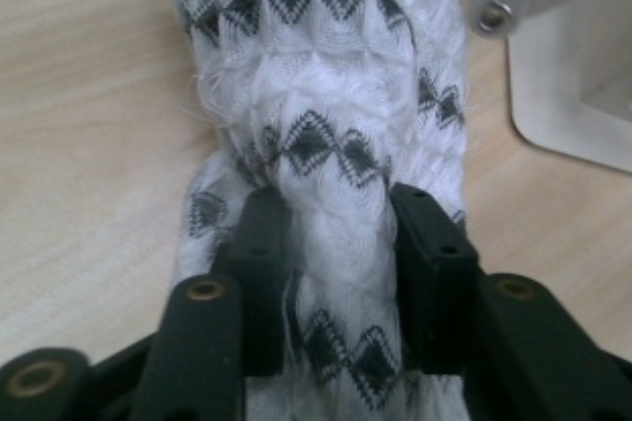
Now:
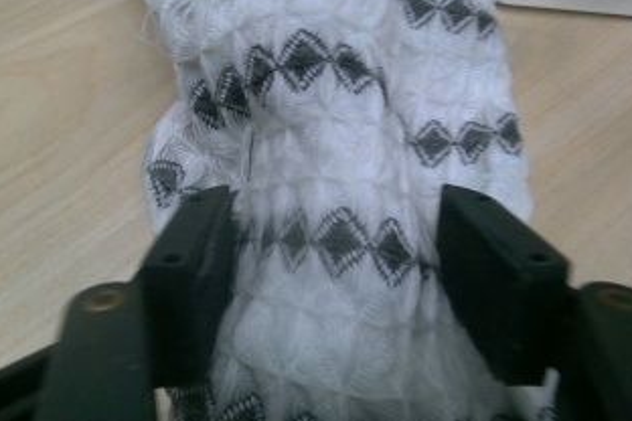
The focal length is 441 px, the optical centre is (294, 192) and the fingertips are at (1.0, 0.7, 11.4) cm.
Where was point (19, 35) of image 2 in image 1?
[45, 94]
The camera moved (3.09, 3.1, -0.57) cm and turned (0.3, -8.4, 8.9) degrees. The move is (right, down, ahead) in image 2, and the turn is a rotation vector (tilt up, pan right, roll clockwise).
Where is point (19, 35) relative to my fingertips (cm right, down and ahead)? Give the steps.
In image 1: (45, 94)
Lens distortion: small
With the camera's turn undone = (45, 94) rotated by (-0.3, 8.4, -8.9) degrees = (113, 135)
Disparity in y = 135 - 35 = 100 px
Pixels from centre = 135 - 192 = -57 px
Depth = (focal length * move down - pixels from centre * move ahead) / disparity = (441 * 3.1 - (-57) * (-0.57)) / 100 = (1367.1 - 32.49) / 100 = 1334.61 / 100 = 13.3 cm
Right of the camera = (x - centre x) * depth / focal length = (19 - 294) * 13.3 / 441 = -8.3 cm
Down from the camera = (y - centre y) * depth / focal length = (35 - 192) * 13.3 / 441 = -4.7 cm
Offset = (right, down, depth) - fingertips = (-8.3, -4.7, 13.3) - (1.0, 0.7, 11.4) = (-9.3, -5.4, 1.9) cm
Between the fingers? no
